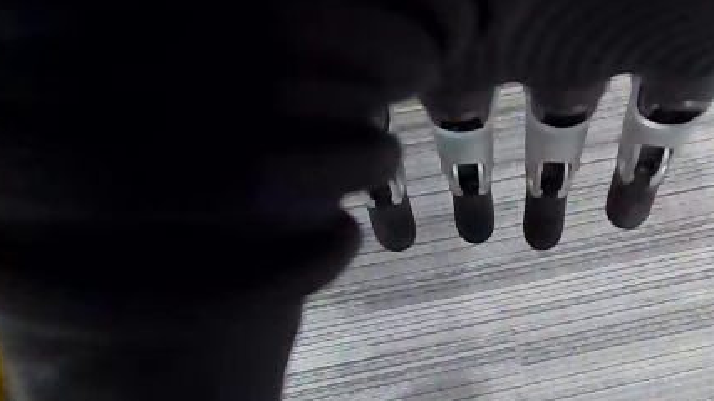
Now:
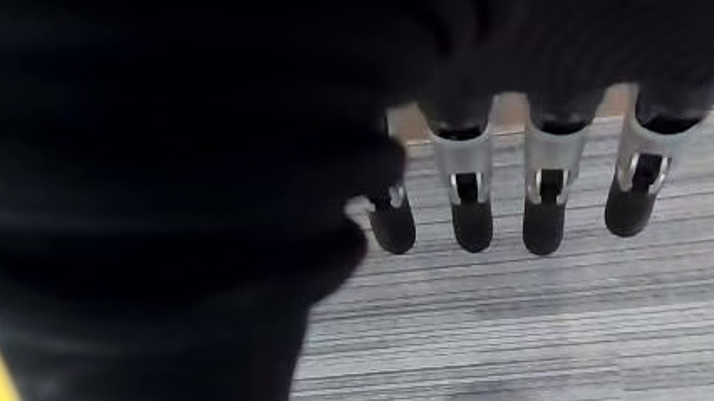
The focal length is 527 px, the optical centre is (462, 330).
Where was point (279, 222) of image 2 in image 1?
on the gripper
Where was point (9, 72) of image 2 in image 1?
on the gripper
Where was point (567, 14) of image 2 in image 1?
on the gripper
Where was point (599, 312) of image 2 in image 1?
[492, 290]
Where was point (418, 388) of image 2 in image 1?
[318, 387]
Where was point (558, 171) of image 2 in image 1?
on the gripper
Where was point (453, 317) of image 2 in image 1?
[347, 310]
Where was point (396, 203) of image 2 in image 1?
on the gripper
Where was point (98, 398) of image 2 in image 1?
on the gripper
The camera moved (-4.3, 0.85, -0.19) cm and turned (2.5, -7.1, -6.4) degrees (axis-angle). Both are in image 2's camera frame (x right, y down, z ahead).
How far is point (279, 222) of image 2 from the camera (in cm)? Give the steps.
Match in image 1: it moves with the camera, so can't triangulate
Estimated depth ~ 5.0 cm
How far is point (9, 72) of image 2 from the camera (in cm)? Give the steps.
Match in image 1: it moves with the camera, so can't triangulate
Estimated depth ~ 3.7 cm
